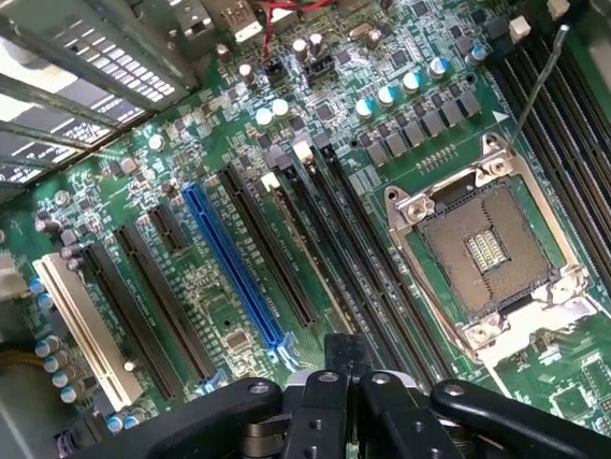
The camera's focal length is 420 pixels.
From the viewpoint of this photo, point (314, 10) is 204 millimeters away.
Point (552, 127) is at a depth of 202 millimeters.
Looking through the camera, point (45, 148) is about 195 millimeters away.
In camera coordinates, point (15, 411) has a depth of 203 millimeters.
The photo places point (387, 415) at a depth of 91 millimeters.
Taking depth into account, point (15, 411) and point (213, 163) are 152 millimeters apart.
The depth of point (540, 332) is 206 millimeters.
Point (213, 163) is at a depth of 217 millimeters.
